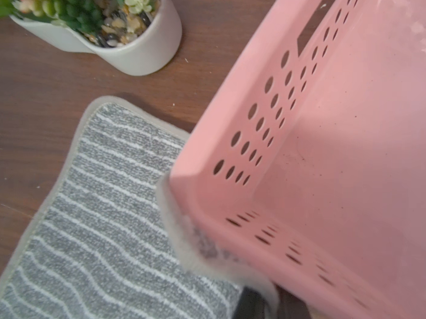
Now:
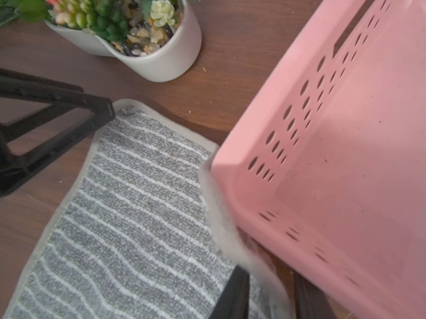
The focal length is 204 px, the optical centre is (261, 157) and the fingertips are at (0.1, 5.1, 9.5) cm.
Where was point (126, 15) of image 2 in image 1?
[98, 5]
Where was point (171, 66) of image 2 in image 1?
[151, 57]
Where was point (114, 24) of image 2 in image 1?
[86, 13]
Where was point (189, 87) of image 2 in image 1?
[172, 79]
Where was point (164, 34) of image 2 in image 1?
[141, 23]
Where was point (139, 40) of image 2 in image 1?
[114, 30]
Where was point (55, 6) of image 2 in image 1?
out of view
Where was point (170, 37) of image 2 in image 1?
[148, 25]
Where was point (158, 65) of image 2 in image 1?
[137, 57]
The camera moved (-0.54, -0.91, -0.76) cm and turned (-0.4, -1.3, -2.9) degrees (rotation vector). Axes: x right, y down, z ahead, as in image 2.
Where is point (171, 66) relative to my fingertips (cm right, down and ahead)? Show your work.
Same point in image 1: (151, 57)
Lens distortion: small
Without the rotation = (151, 57) rotated by (0.4, 1.3, 2.9) degrees = (162, 51)
Disparity in y = 51 - 66 = -15 px
Pixels from centre = 51 - 157 = -106 px
Depth = (focal length × move down - pixels from centre × move ahead) / disparity = (204 × (-0.91) - (-106) × (-0.76)) / (-15) = (-185.64 - 80.56) / (-15) = -266.2 / (-15) = 17.7 cm
Right of the camera ≈ -7.9 cm
Down from the camera ≈ -7.5 cm
From the fingertips = (right, down, depth) - fingertips = (-7.9, -7.5, 17.7) - (0.1, 5.1, 9.5) = (-8.0, -12.6, 8.2) cm
Between the fingers? no
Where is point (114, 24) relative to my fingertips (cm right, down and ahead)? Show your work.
Same point in image 1: (86, 13)
Lens distortion: small
Without the rotation = (86, 13) rotated by (0.4, 1.3, 2.9) degrees = (100, 5)
Disparity in y = 5 - 24 = -19 px
Pixels from centre = 5 - 157 = -152 px
Depth = (focal length × move down - pixels from centre × move ahead) / disparity = (204 × (-0.91) - (-152) × (-0.76)) / (-19) = (-185.64 - 115.52) / (-19) = -301.16 / (-19) = 15.9 cm
Right of the camera ≈ -11.5 cm
Down from the camera ≈ -9.7 cm
From the fingertips = (right, down, depth) - fingertips = (-11.5, -9.7, 15.9) - (0.1, 5.1, 9.5) = (-11.6, -14.8, 6.4) cm
Between the fingers? no
